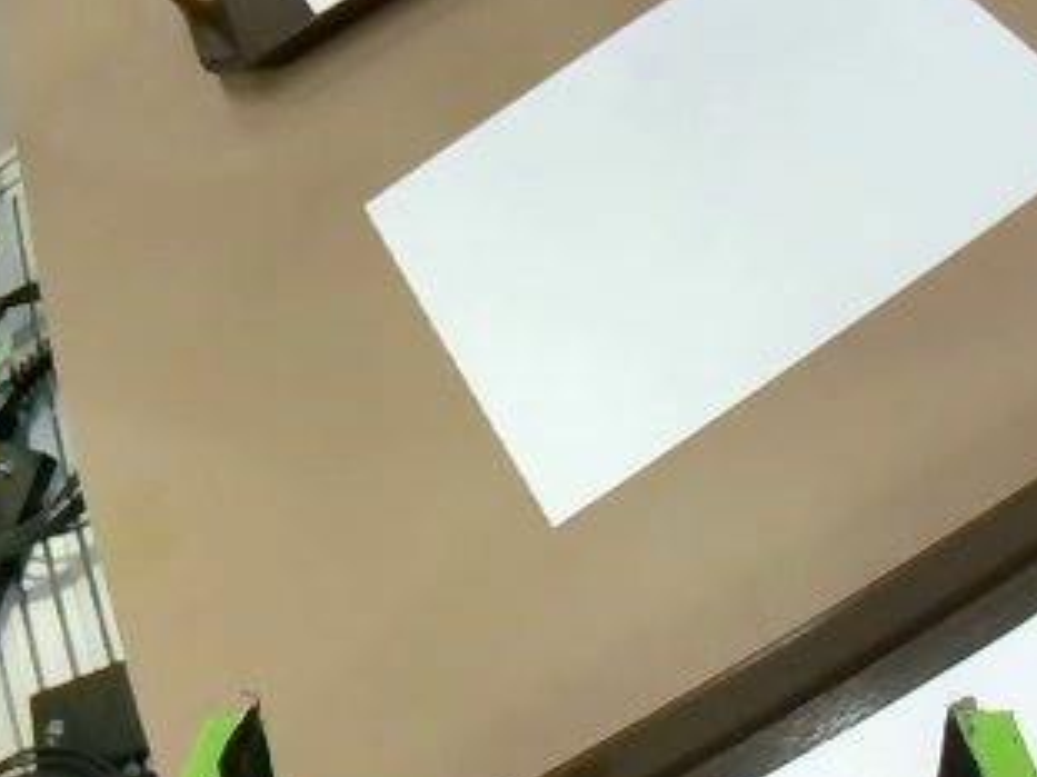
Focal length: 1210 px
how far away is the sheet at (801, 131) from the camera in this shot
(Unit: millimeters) Roughly 530 mm.
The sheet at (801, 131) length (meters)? Roughly 0.293 m.
